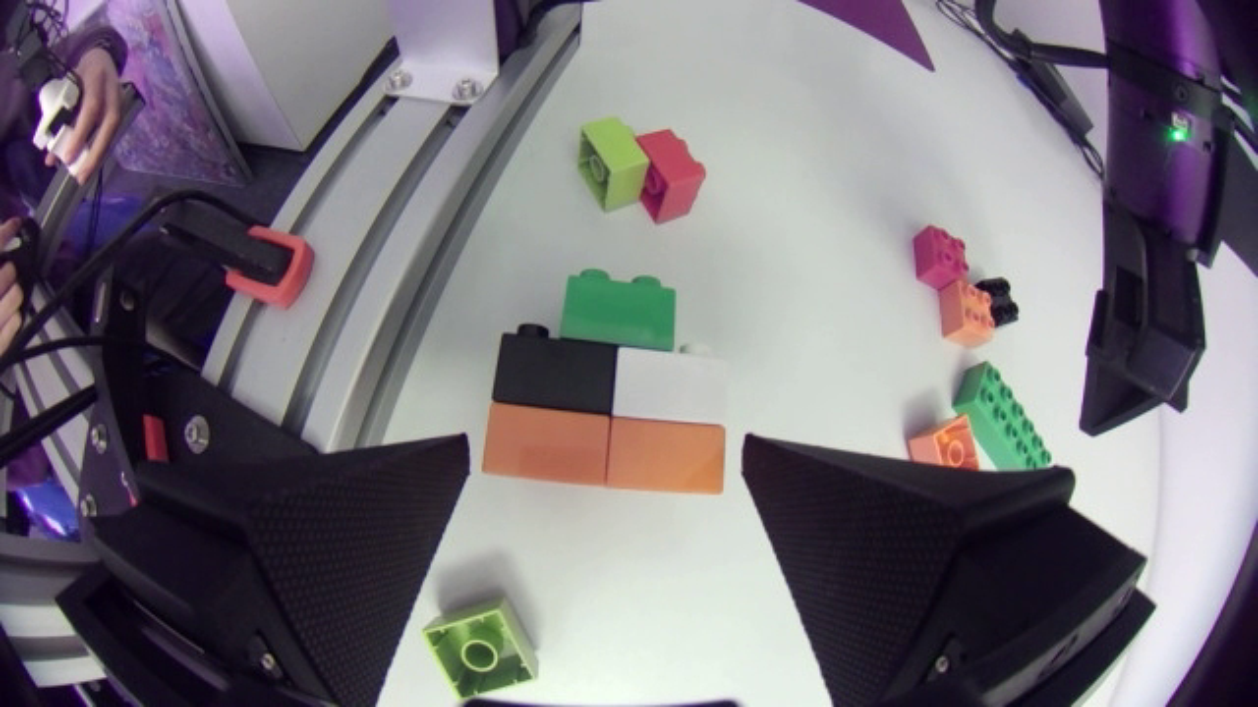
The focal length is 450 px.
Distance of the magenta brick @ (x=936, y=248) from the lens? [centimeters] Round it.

Roughly 21 centimeters.

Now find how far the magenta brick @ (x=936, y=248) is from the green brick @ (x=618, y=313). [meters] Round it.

About 0.21 meters.

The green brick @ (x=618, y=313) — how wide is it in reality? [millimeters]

Best guess: 17 millimeters.

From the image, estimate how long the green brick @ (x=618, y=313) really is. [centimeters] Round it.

Somewhere around 3 centimeters.

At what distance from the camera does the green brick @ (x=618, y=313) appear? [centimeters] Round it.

The depth is 13 centimeters.

